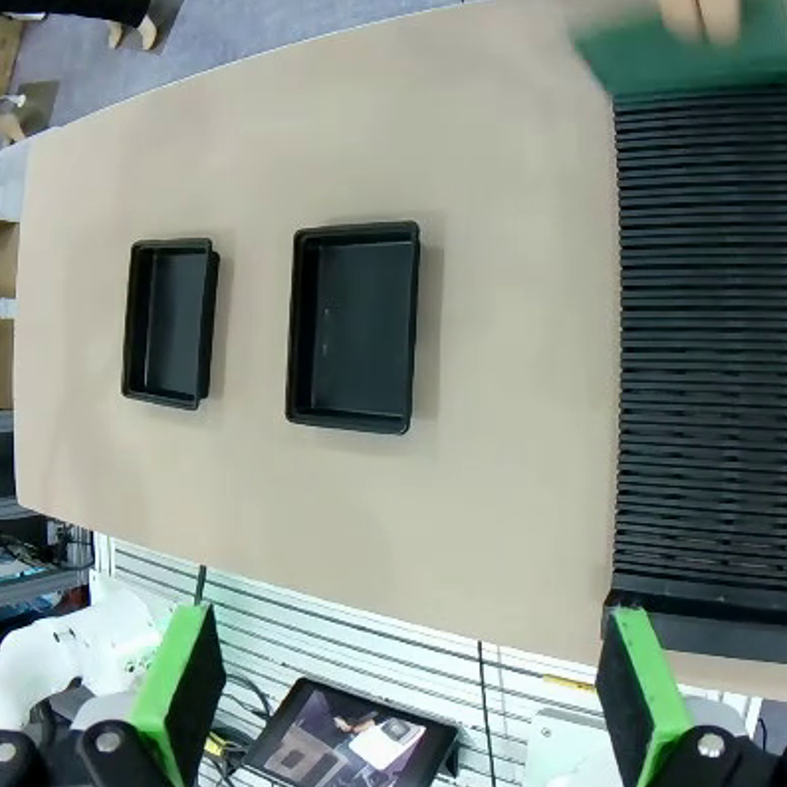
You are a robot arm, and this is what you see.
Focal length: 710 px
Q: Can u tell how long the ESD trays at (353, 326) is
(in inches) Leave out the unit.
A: 7.5
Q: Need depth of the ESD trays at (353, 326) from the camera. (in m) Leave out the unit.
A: 0.680
